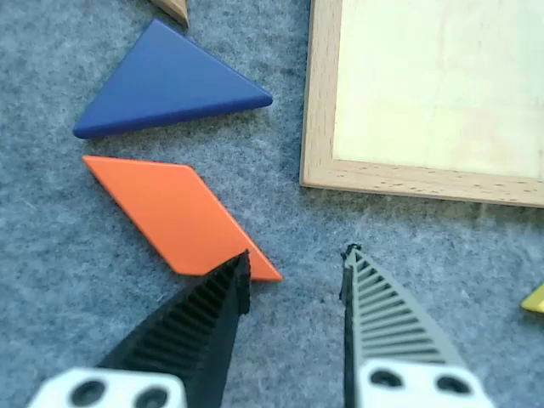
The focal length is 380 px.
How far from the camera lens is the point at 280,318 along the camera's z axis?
13.1 cm

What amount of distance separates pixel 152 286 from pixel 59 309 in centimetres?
3.0

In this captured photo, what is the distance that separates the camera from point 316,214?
0.135 meters

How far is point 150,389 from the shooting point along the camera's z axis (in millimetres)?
70

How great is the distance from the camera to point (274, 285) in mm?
132

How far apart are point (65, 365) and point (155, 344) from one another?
0.059m

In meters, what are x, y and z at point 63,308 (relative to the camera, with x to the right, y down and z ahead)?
(-0.068, 0.034, 0.126)

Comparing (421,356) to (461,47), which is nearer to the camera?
(421,356)

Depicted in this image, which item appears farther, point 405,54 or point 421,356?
point 405,54

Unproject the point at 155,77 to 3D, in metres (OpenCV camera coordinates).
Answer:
(-0.037, -0.041, 0.124)

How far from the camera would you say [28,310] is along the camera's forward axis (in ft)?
0.410

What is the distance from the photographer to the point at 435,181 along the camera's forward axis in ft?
0.425

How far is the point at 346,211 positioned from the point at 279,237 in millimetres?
26

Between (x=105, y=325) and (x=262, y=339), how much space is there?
0.052 m

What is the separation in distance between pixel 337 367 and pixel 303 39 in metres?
0.116

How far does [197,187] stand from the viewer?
124 mm

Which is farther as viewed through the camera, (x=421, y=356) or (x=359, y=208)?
(x=359, y=208)

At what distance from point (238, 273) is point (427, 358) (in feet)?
0.180

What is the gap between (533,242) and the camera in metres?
0.141

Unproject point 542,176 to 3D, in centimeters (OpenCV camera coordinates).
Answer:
(9.9, -1.0, 14.1)

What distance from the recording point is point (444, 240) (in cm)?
13.8
